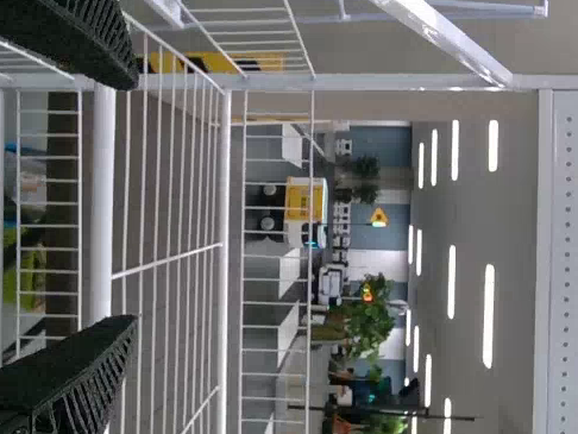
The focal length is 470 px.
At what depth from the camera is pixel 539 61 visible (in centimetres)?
140.3

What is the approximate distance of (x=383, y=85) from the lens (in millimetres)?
494

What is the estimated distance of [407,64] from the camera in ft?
4.836

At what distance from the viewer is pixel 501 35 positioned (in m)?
1.421
